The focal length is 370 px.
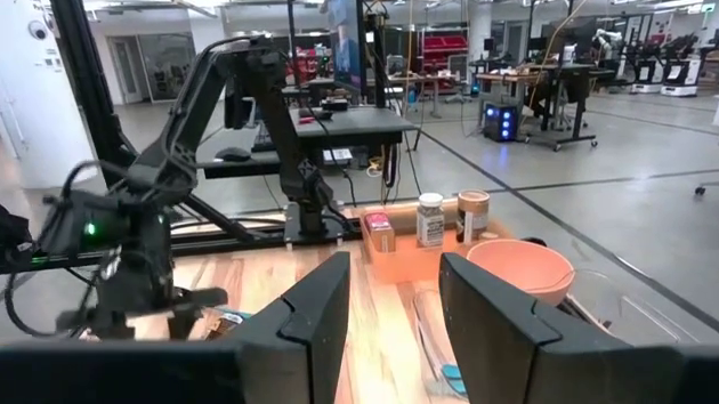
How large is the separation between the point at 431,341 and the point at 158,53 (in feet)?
20.02

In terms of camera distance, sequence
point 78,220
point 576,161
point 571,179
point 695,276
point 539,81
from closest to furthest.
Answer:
point 78,220, point 695,276, point 571,179, point 576,161, point 539,81

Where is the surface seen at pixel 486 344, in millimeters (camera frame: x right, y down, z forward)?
(26, 29, 75)

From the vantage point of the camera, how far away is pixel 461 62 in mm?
5666

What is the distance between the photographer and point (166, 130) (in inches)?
19.19

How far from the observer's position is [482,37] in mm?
5460

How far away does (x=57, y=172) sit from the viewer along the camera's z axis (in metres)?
3.59

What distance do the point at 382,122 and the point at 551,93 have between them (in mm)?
4119

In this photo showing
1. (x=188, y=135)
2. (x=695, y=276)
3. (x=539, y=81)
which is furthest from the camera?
(x=539, y=81)

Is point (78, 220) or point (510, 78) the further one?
point (510, 78)

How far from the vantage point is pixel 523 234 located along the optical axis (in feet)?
8.37

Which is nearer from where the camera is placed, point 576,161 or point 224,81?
point 224,81

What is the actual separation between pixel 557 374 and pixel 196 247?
2.677 feet

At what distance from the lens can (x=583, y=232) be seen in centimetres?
254.1

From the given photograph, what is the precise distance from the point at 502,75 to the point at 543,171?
169.6cm

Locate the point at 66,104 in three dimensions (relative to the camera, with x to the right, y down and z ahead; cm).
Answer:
(-278.4, -92.7, 350.6)

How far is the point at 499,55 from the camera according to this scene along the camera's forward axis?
5429mm

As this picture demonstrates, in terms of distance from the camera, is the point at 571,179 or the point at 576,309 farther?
the point at 571,179

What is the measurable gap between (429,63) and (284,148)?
18.236ft

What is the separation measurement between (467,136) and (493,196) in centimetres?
220.9

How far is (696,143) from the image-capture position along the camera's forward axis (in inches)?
170.98

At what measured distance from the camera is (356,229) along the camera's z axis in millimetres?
818

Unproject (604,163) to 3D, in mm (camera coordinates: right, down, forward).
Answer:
(2567, -400, 3850)
